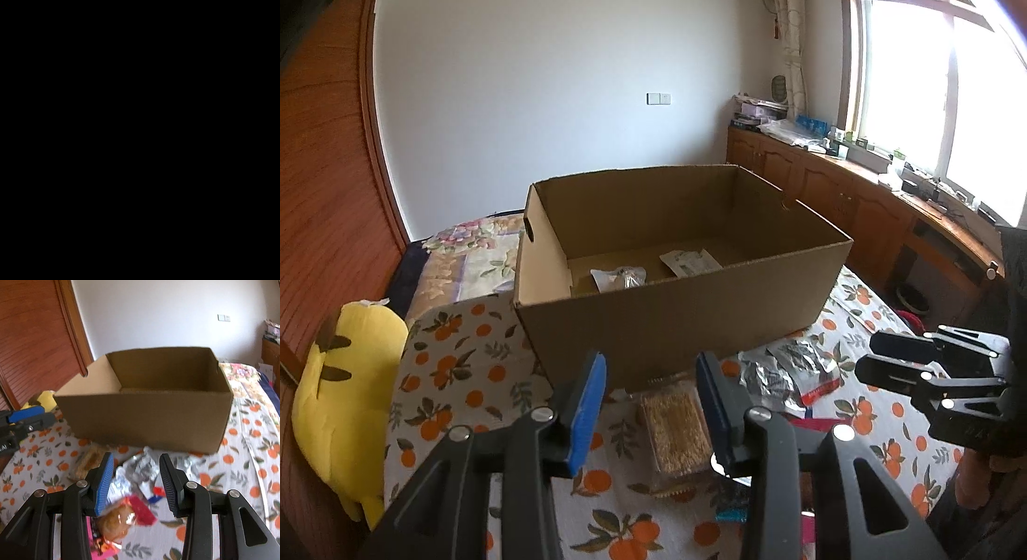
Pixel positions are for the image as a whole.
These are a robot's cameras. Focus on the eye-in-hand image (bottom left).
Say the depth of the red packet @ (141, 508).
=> Looks like 6.4 inches.
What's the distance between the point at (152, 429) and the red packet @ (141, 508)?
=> It's about 4.7 inches.
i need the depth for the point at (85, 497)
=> 2.7 inches or so.
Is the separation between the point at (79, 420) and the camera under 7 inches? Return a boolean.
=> false
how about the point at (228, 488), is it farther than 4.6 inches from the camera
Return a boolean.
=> true
